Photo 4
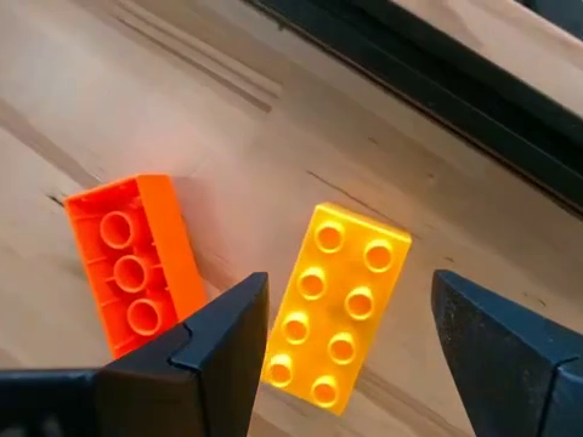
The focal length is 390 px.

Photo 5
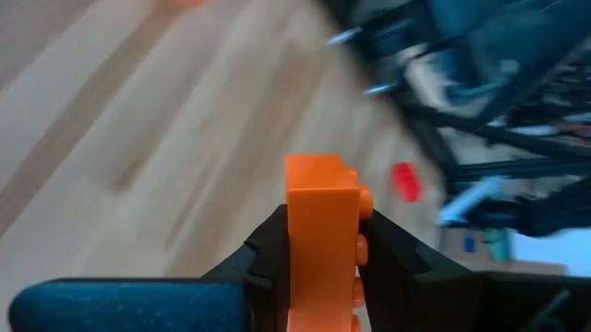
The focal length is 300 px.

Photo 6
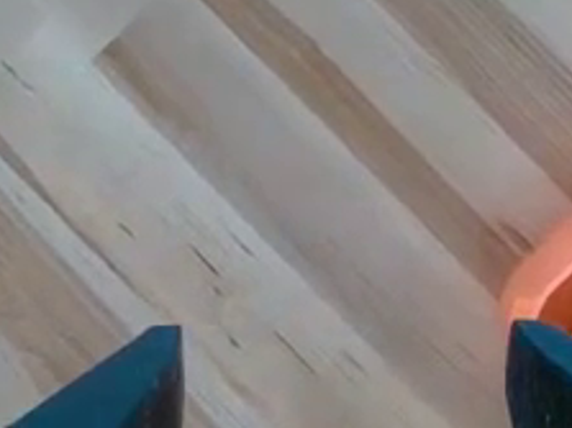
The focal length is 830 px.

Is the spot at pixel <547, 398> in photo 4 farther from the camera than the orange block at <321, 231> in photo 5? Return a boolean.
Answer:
False
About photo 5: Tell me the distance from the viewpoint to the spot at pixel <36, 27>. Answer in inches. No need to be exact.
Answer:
7 in.
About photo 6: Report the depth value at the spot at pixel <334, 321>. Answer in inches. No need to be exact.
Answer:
12 in.
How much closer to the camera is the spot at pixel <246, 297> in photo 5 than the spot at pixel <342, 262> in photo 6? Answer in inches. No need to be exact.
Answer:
10 in.
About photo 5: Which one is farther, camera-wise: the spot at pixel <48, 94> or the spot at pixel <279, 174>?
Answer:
The spot at pixel <279, 174>.
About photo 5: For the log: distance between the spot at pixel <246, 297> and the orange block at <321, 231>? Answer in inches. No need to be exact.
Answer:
2 in.
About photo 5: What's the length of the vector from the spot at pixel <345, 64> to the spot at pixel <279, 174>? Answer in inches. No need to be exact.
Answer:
8 in.
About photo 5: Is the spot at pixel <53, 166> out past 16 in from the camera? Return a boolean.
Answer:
False
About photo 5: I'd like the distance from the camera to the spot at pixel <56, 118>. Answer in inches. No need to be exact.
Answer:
7 in.
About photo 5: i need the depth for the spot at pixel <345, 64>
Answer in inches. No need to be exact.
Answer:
17 in.
